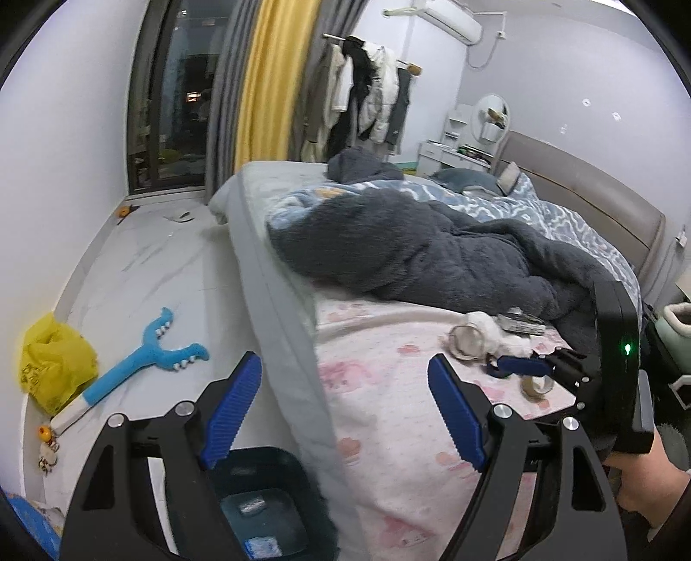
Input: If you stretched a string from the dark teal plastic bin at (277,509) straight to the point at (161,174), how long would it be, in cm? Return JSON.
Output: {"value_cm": 238.3}
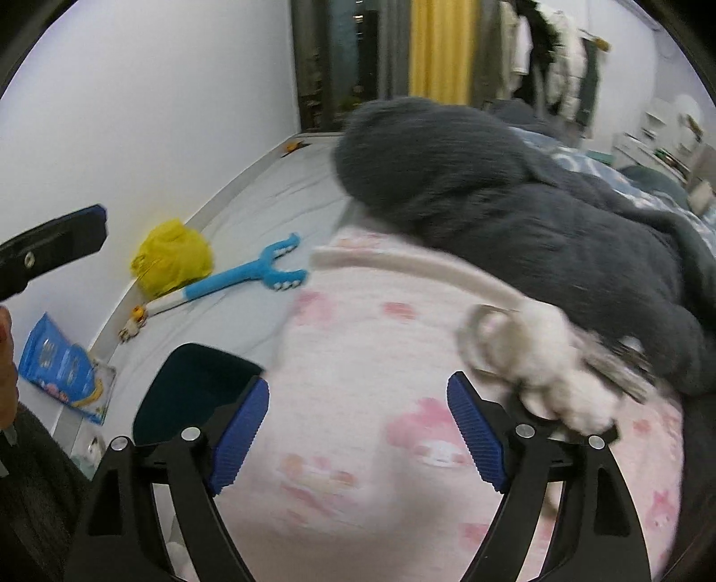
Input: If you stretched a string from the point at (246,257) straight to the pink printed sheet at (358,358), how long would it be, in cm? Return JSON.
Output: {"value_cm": 92.9}
